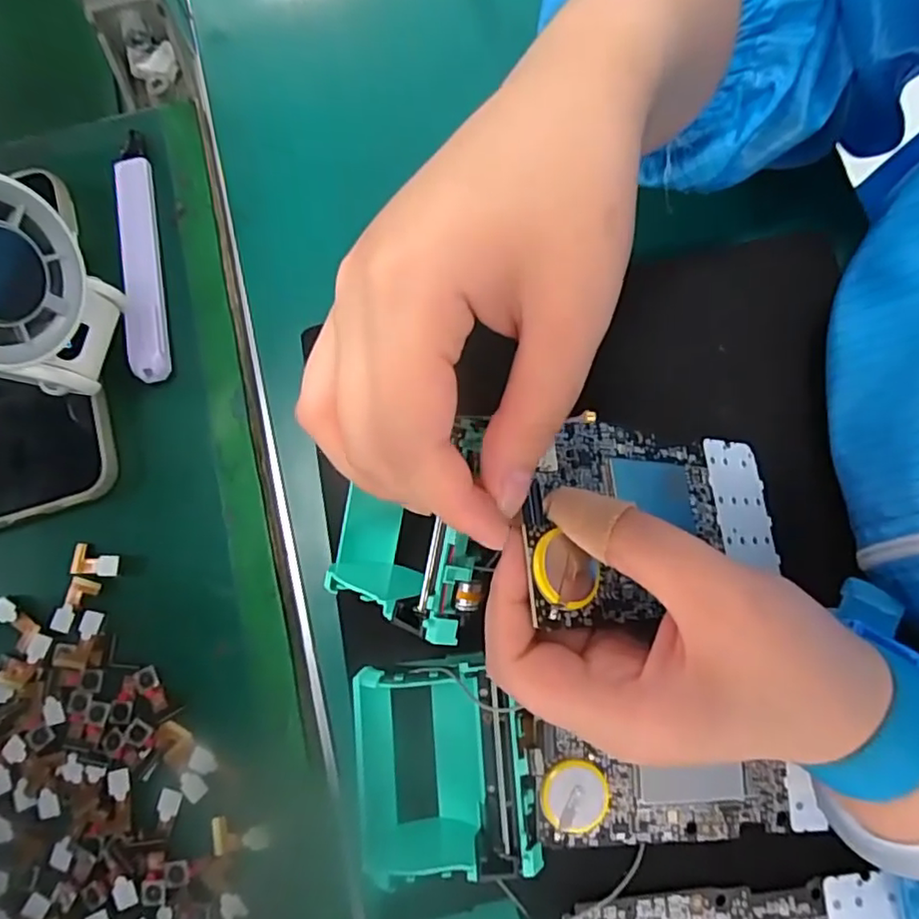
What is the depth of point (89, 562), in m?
0.253
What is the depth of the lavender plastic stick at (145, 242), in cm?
28.1
